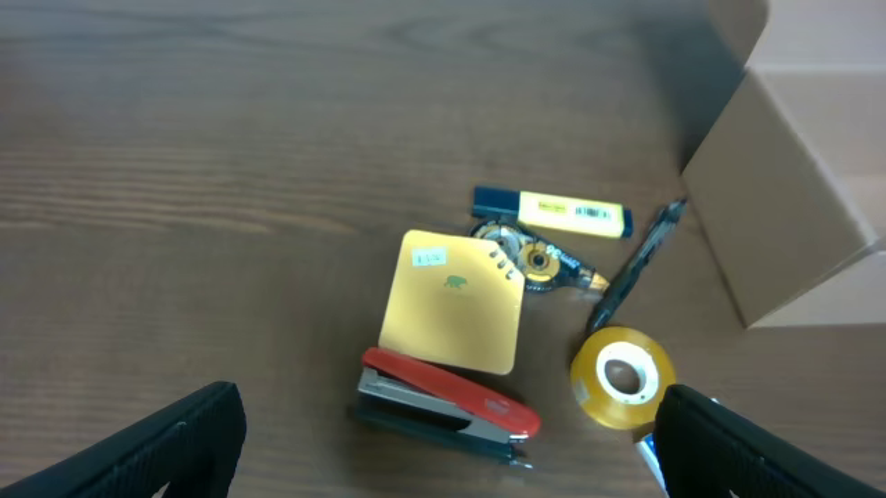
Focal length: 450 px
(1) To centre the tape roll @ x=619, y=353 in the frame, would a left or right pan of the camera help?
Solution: right
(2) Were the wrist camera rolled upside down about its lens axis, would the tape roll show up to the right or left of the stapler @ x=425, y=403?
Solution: left
